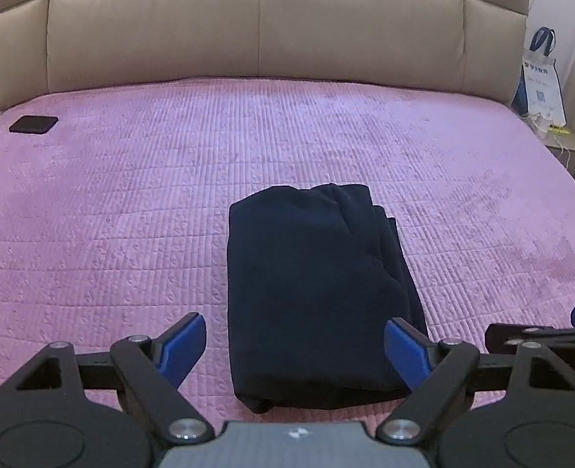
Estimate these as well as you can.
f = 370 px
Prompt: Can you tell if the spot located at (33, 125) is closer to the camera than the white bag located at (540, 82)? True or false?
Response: True.

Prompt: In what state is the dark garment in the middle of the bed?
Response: Folded

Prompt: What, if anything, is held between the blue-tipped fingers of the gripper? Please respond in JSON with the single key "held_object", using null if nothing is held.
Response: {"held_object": null}

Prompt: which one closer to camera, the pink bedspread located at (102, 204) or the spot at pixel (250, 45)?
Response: pink bedspread located at (102, 204)

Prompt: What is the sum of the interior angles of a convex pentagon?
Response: The interior angles of a convex pentagon sum to 540 degrees.

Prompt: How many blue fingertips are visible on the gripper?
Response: Two

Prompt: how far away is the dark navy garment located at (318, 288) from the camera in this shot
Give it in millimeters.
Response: 421

